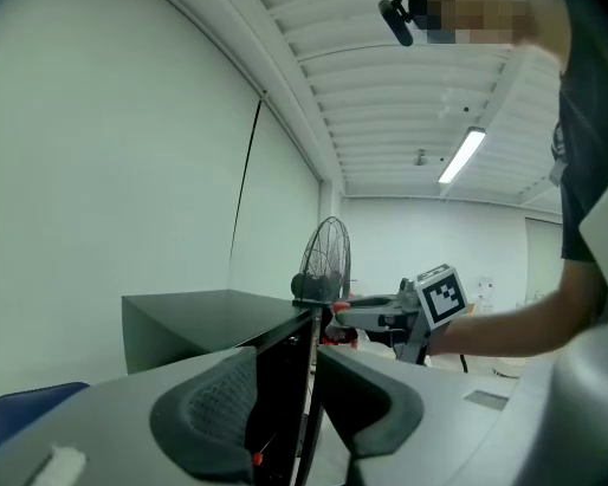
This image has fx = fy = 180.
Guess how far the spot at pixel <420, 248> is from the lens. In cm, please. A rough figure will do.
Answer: 326
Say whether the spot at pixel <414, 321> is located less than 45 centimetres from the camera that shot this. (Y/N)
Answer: Y
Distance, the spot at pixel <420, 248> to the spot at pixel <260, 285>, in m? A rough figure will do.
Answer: 3.25
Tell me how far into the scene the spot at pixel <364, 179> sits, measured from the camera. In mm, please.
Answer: 3420
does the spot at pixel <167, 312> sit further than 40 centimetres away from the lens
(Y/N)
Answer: N
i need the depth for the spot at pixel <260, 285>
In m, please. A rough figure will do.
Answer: 1.42
